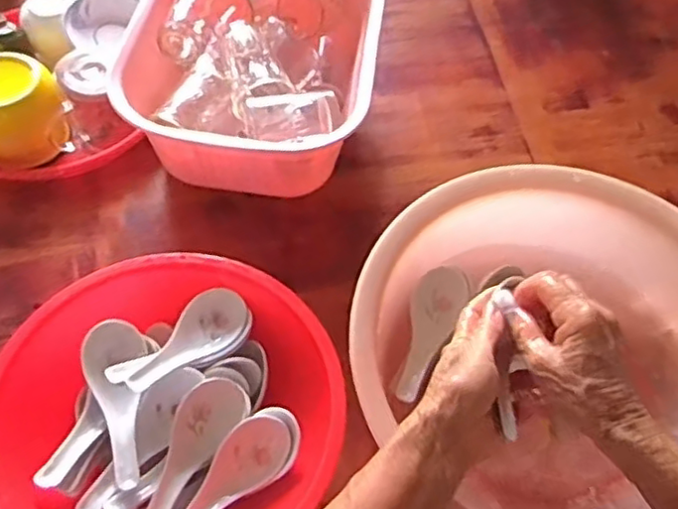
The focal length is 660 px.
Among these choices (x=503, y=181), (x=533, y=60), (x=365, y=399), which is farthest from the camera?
(x=533, y=60)

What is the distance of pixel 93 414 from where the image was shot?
490mm

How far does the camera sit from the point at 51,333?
49.4 cm

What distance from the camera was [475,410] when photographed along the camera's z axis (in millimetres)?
412

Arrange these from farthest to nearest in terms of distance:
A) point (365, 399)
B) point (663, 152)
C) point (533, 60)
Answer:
point (533, 60)
point (663, 152)
point (365, 399)

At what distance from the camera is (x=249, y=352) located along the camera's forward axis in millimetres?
535

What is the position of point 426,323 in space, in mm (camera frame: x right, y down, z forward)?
(75, 60, 563)

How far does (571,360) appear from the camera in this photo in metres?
0.411

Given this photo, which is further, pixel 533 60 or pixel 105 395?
pixel 533 60

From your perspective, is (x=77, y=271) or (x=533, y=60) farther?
(x=533, y=60)

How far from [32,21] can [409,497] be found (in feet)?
2.070

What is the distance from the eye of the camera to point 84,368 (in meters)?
0.493

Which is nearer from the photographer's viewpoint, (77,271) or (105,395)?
(105,395)

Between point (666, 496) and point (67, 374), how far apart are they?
41.7cm

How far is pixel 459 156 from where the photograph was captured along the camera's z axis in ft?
2.351

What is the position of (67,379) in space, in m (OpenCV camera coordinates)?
(-0.204, 0.094, 0.494)

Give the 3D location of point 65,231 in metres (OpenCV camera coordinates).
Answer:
(-0.260, -0.021, 0.628)

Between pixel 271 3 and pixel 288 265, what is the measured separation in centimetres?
28.5

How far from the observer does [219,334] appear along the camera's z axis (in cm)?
53.5

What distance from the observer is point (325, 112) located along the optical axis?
600mm

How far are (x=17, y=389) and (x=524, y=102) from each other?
0.598m

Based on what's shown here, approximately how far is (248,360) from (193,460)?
85 mm

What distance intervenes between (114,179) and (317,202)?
0.206 meters
